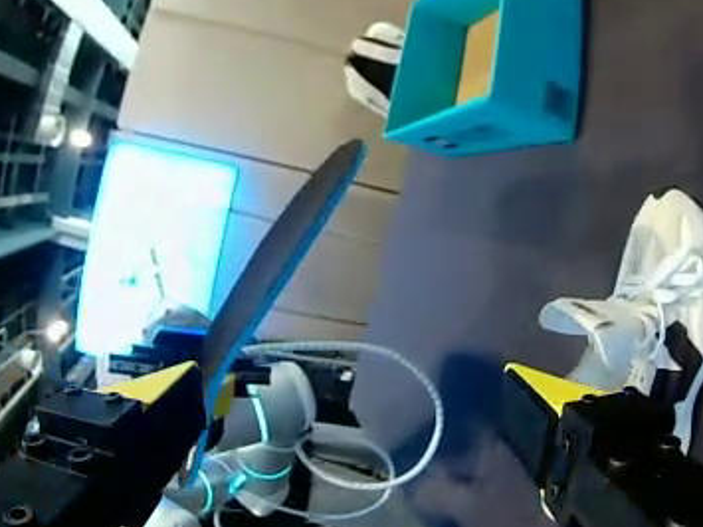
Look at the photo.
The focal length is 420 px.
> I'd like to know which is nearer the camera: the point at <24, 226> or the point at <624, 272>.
the point at <624, 272>
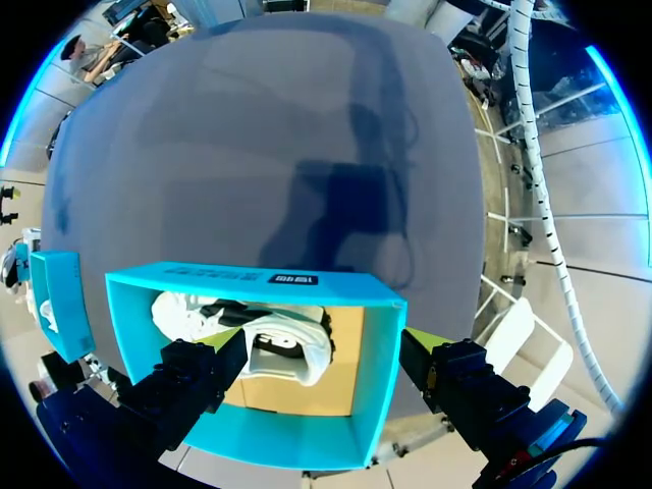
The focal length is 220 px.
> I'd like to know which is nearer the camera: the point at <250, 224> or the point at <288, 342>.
the point at <288, 342>
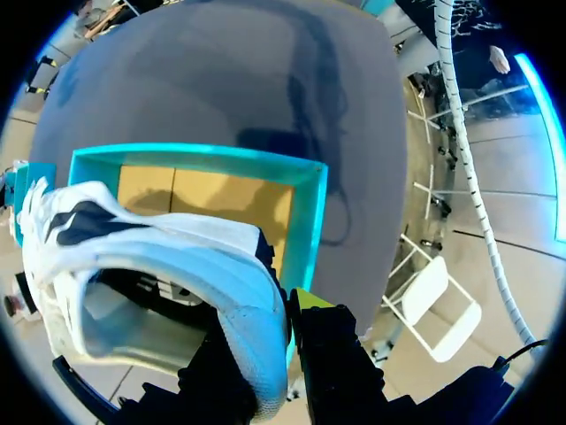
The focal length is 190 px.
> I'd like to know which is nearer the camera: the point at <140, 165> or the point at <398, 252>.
the point at <140, 165>
